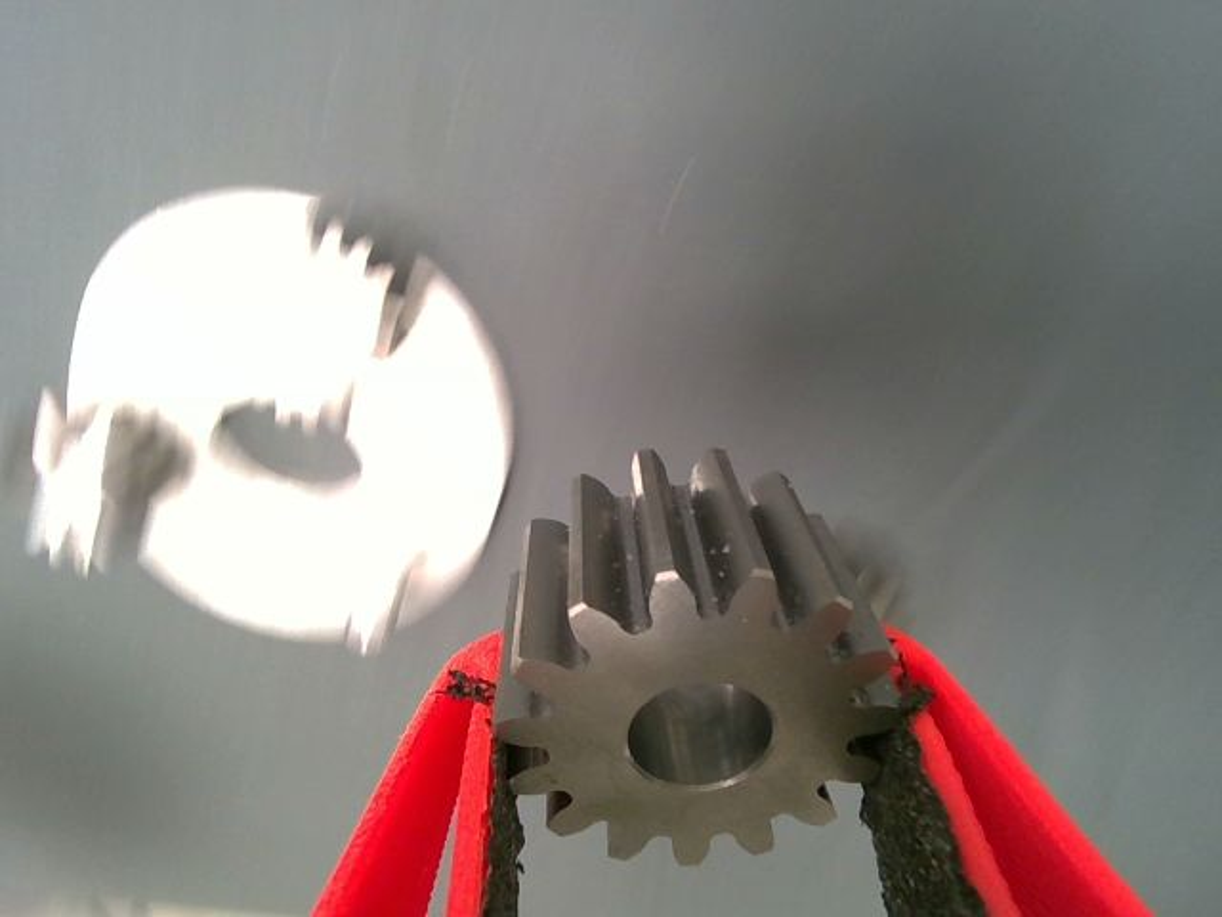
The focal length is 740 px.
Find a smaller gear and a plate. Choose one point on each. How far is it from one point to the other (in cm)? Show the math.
Smaller gear: pixel (695, 719), depth ≈ 8.3 cm
Plate: pixel (287, 411), depth ≈ 22.4 cm
Gap across the image ≈ 11.9 cm
Depth gap = 22.4 - 8.3 = 14.1 cm
Distance = √(gap across the image² + depth gap²) = √(11.9² + 14.1²) = 18.5 cm
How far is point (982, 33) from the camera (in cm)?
18.8
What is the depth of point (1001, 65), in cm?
19.0
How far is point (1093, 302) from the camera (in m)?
0.214
